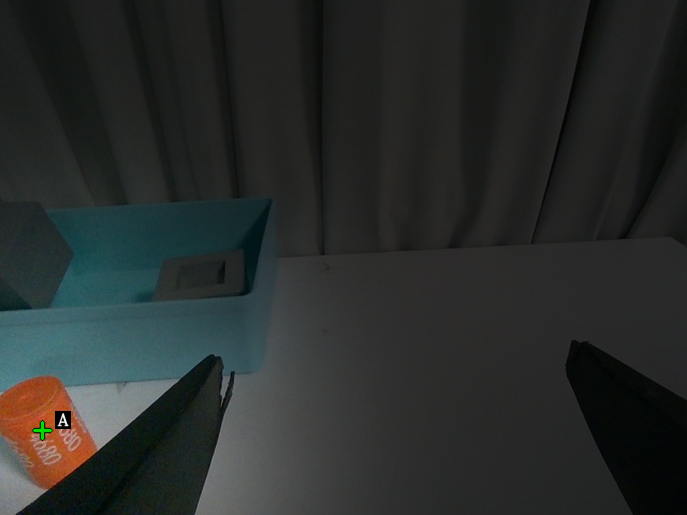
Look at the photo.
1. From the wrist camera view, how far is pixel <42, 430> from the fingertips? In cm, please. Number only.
32.9
